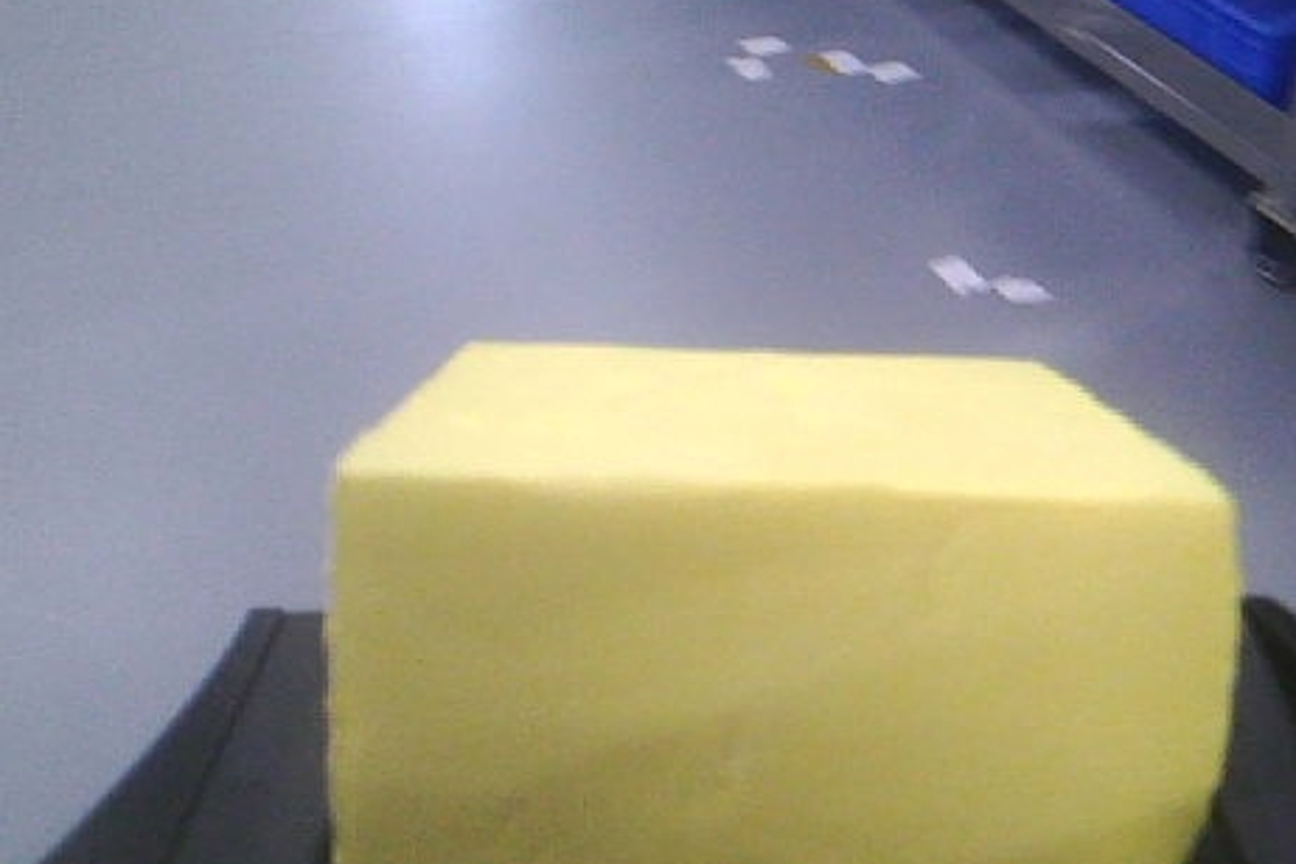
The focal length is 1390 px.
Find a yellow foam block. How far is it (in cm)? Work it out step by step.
Position in the image: (784, 691)
Opposite edges: (332, 692), (1227, 692)
Size in pixels = 1227 - 332 = 895 px
True size ≈ 5.7 cm
Depth = focal length * true size / size in pixels = 1390 * 5.7 / 895 = 8.9 cm
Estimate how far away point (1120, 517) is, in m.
0.087
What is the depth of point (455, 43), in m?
2.186
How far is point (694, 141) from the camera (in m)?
2.007
